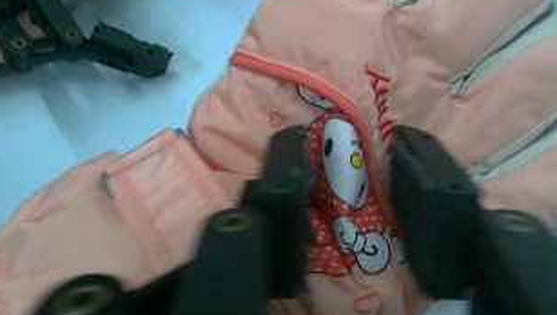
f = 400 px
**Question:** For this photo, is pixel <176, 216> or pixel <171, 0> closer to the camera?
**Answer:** pixel <176, 216>

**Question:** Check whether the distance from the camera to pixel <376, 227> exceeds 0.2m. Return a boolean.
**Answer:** False

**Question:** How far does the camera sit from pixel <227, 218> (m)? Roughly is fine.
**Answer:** 0.08

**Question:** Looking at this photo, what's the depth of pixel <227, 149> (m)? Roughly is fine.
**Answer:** 0.13

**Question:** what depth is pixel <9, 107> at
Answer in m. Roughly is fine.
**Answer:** 0.26

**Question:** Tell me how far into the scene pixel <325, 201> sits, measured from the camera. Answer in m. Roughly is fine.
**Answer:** 0.11

